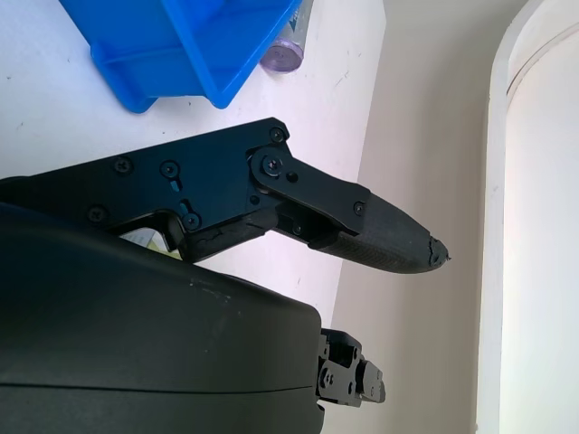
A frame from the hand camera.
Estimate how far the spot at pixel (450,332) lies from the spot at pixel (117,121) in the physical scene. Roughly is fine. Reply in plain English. Going straight from the spot at pixel (117,121) to the spot at pixel (450,332) covers 47 cm.
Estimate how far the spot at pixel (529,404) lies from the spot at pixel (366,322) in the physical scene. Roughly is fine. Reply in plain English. Going straight from the spot at pixel (366,322) to the spot at pixel (529,404) covers 23 cm.
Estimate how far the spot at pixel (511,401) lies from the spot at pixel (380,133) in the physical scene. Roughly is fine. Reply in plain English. Going straight from the spot at pixel (380,133) to the spot at pixel (511,401) covers 46 cm.
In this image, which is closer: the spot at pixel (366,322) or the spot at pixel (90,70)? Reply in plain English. In this photo, of the spot at pixel (366,322) and the spot at pixel (90,70), the one closer to the camera is the spot at pixel (90,70).
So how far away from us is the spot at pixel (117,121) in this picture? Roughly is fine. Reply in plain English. The distance between the lens and the spot at pixel (117,121) is 23 cm.
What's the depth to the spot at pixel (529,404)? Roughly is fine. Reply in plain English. The distance from the camera to the spot at pixel (529,404) is 47 cm.
